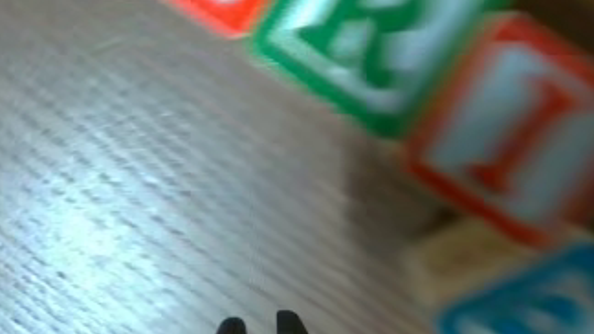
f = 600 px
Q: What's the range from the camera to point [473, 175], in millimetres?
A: 99
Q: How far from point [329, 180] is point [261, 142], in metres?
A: 0.017
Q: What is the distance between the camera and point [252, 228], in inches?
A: 5.3
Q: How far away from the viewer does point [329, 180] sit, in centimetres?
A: 13.2
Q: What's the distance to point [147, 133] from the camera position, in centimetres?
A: 13.2
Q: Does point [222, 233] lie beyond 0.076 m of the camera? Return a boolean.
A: true
